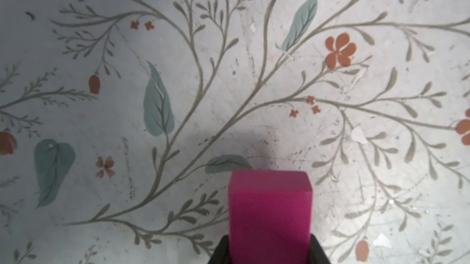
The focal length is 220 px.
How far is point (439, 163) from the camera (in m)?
0.11
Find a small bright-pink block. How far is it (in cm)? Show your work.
Pixel: (269, 196)
Edges: (229, 244), (309, 244)
Span in the image = 309 - 229 = 80 px
Actual span ~ 2.8 cm
Distance from the camera = focal length * actual span / span in the image = 220 * 2.8 / 80 = 7.7 cm
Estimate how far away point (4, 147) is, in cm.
10.9
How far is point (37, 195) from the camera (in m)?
0.11
